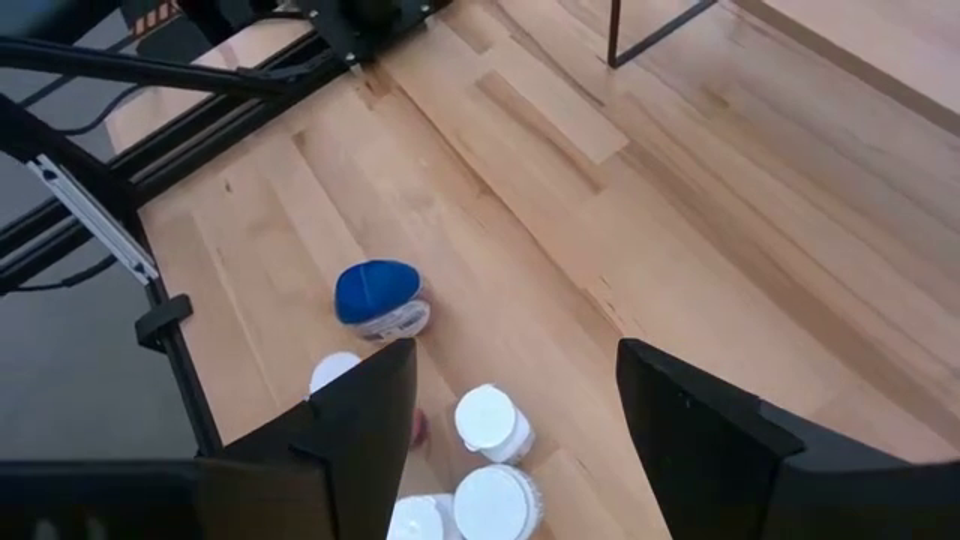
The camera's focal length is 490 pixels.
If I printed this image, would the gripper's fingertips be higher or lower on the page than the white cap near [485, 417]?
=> higher
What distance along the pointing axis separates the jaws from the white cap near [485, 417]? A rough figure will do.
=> approx. 0.17 metres
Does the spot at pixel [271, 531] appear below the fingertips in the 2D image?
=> yes
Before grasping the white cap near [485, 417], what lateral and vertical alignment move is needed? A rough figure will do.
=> 0.01 metres left, 0.14 metres down
